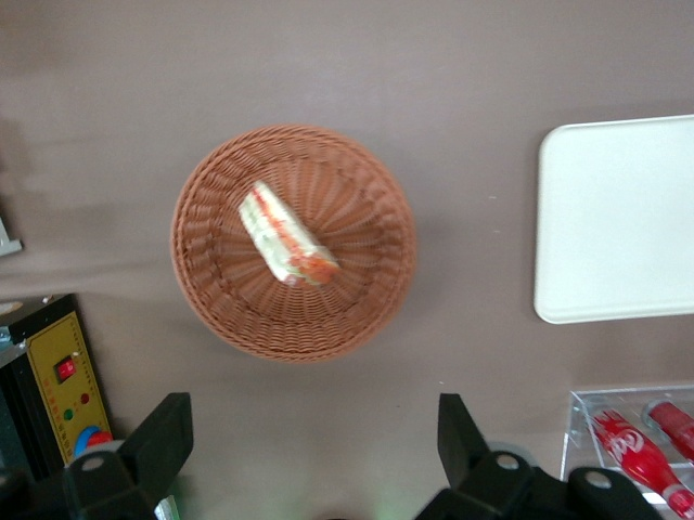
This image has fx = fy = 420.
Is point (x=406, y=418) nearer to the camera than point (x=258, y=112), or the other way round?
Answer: point (x=258, y=112)
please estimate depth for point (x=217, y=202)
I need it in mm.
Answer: 528 millimeters
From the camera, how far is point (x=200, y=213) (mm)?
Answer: 516 millimeters
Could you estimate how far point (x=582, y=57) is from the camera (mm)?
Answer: 506 millimeters
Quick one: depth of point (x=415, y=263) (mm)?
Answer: 571 millimeters
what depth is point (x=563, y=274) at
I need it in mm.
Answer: 576 millimeters
